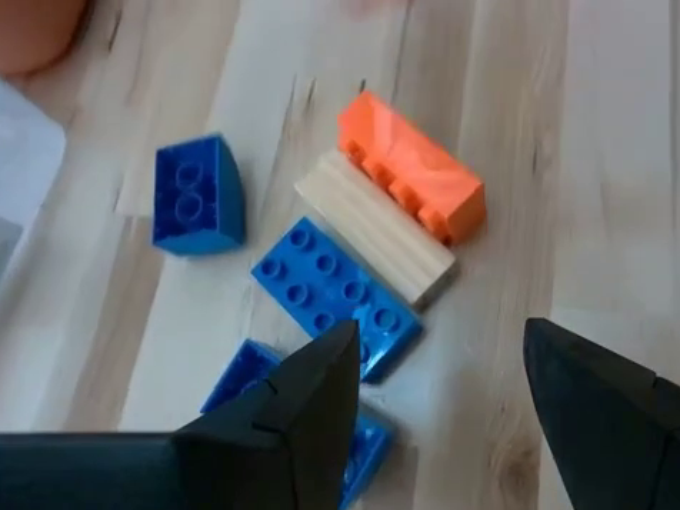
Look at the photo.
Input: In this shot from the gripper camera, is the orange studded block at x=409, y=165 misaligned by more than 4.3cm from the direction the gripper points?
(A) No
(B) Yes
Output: (A) No
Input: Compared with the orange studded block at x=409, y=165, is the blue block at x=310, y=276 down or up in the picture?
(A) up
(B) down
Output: (B) down
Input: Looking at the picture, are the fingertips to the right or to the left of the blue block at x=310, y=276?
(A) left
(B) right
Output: (B) right
